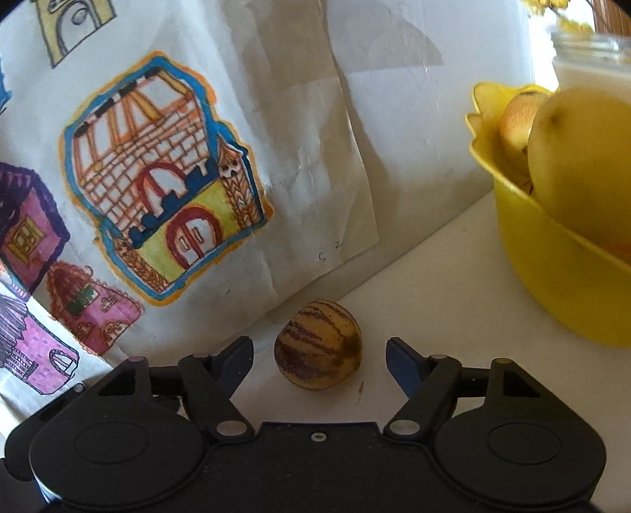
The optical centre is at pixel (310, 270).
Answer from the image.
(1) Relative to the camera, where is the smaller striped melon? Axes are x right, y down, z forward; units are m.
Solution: (0.000, 0.036, 0.144)
